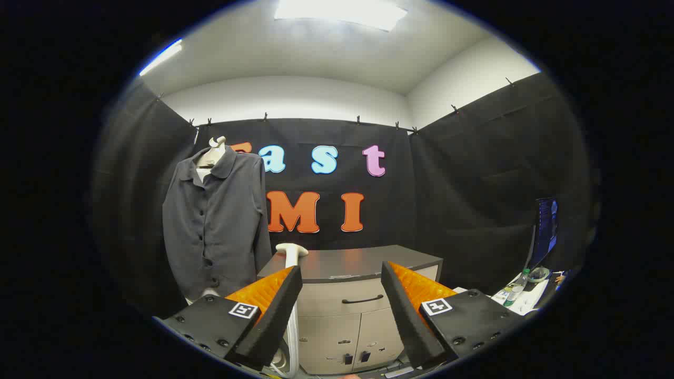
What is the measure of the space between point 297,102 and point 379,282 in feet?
7.105

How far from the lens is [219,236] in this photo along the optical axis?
44.4 cm

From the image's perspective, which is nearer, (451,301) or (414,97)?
(451,301)

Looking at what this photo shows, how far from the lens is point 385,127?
1.496 metres

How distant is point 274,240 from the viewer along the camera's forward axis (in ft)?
3.813

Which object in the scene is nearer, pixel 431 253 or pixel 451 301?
pixel 451 301

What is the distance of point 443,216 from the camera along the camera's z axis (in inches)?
45.40

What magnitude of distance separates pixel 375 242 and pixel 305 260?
0.840 metres

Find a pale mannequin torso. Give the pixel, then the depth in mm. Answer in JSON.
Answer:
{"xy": [213, 152], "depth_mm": 529}

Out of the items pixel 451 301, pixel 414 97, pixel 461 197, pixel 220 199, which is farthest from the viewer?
pixel 414 97

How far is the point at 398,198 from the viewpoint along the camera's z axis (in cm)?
138.7

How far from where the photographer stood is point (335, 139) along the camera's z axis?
136.7cm

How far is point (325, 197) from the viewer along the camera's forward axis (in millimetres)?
1273

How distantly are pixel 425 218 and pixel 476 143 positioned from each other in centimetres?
81.5

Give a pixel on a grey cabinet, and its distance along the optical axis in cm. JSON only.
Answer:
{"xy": [357, 311], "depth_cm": 41.3}

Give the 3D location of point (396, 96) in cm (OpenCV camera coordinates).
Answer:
(84.1, -179.5, 218.2)

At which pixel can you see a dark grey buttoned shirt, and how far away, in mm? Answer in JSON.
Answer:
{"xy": [216, 226], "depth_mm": 450}

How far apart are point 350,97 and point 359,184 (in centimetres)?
155.3

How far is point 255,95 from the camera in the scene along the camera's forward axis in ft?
5.353

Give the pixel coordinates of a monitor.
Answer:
(545,229)

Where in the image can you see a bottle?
(516, 289)

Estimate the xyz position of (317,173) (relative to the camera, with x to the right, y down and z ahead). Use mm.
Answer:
(-188, -199, 1288)
